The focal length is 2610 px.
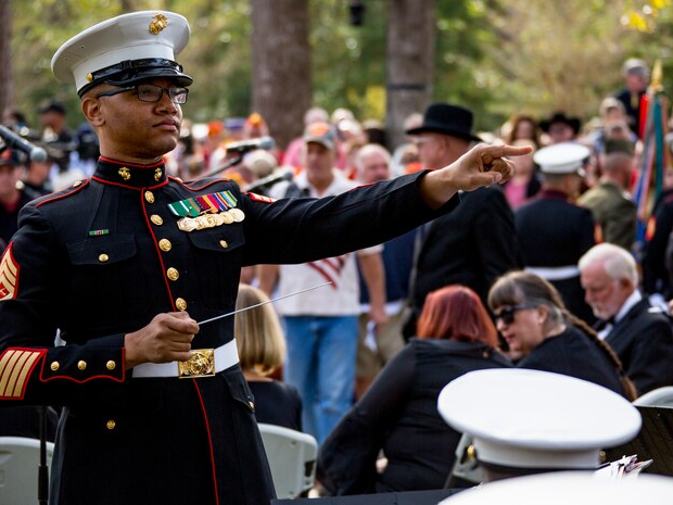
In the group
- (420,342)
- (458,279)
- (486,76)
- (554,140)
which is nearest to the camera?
(420,342)

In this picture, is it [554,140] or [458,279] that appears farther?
[554,140]

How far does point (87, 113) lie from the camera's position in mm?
7427

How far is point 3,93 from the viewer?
2771cm

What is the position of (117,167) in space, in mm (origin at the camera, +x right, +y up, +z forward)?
(-615, 238, 7353)

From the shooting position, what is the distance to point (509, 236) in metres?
14.9

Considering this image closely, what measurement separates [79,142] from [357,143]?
13.2 ft

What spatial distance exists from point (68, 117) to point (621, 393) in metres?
59.5

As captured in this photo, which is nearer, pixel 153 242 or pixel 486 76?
pixel 153 242

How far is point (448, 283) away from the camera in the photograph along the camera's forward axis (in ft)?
49.4

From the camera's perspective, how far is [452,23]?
188 ft

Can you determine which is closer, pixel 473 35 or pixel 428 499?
pixel 428 499

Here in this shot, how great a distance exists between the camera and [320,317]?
17.1 meters

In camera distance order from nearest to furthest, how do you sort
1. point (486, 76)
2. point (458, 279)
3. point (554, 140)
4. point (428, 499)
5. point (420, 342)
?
point (428, 499) < point (420, 342) < point (458, 279) < point (554, 140) < point (486, 76)

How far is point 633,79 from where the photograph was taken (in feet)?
97.0

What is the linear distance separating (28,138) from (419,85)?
19.0 meters

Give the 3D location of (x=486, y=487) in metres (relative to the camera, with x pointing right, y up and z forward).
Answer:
(0.22, -0.34, 3.76)

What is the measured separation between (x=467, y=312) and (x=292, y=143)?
56.0 ft

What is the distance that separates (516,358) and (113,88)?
539cm

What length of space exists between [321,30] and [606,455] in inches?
2106

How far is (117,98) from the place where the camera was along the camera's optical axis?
7.21m

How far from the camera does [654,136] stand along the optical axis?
2224 centimetres

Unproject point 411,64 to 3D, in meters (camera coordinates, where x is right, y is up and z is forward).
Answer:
(0.97, 2.42, 33.69)
